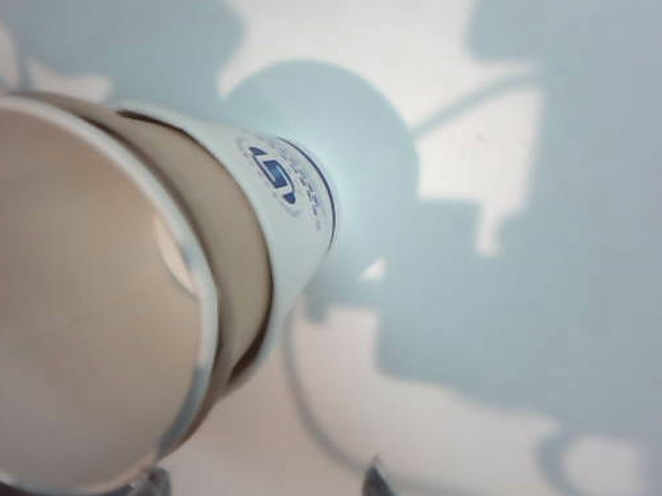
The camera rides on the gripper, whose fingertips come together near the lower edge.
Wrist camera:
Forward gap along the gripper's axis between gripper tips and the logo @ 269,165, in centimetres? 6.9
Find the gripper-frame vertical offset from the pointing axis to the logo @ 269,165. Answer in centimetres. up 2.3
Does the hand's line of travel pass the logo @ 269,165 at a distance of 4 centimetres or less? Yep.
